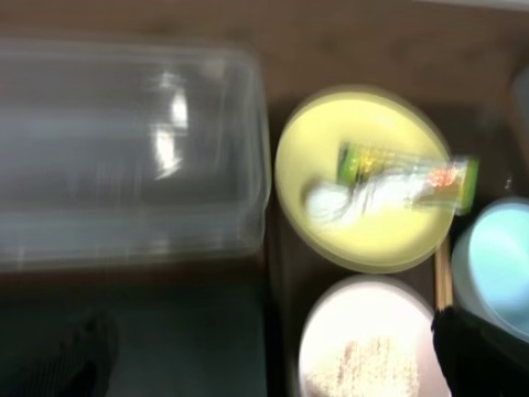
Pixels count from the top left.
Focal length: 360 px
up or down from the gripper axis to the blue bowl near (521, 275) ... down
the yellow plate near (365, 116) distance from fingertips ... 33 centimeters
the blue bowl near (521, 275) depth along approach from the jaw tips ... 22 centimeters
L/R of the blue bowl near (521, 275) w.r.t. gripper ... right
